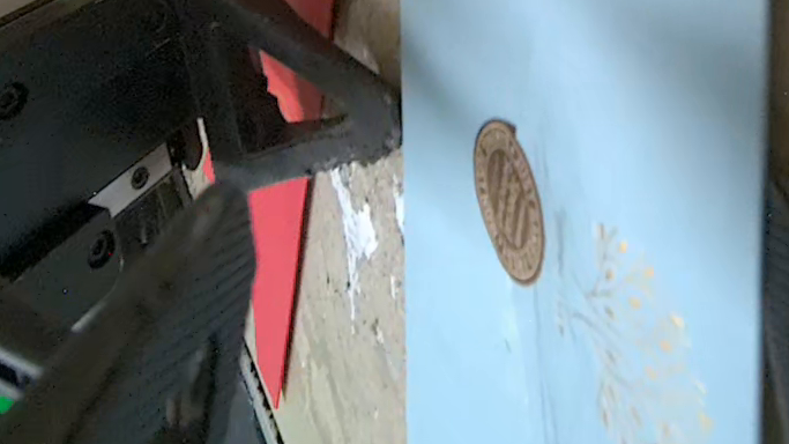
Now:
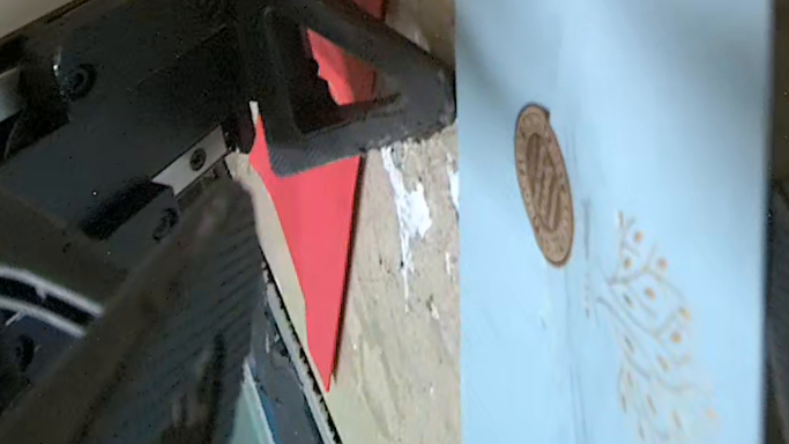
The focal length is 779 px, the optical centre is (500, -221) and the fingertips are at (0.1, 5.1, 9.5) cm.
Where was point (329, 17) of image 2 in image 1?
[275, 35]
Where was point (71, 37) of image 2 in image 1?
[0, 55]
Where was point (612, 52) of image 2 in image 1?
[589, 63]
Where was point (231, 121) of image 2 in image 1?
[177, 138]
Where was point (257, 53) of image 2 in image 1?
[203, 69]
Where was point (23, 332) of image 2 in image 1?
out of view
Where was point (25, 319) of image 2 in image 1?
out of view
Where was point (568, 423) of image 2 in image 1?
[538, 442]
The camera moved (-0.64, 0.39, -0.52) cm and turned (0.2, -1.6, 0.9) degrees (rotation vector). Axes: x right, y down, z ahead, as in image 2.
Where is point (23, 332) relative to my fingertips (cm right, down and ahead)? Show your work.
In image 1: out of view, so can't triangulate
Estimated depth: about 15.6 cm
Right of the camera: about -9.6 cm
Down from the camera: about 10.3 cm
Offset = (right, down, depth) - fingertips = (-9.6, 10.3, 15.6) - (0.1, 5.1, 9.5) = (-9.7, 5.2, 6.1) cm
Between the fingers? no
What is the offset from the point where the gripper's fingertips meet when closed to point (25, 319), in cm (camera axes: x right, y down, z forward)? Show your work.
In image 1: out of view, so can't triangulate
Estimated depth: about 15.4 cm
Right of the camera: about -9.4 cm
Down from the camera: about 10.0 cm
Offset = (right, down, depth) - fingertips = (-9.4, 10.0, 15.4) - (0.1, 5.1, 9.5) = (-9.5, 4.9, 5.9) cm
Between the fingers? no
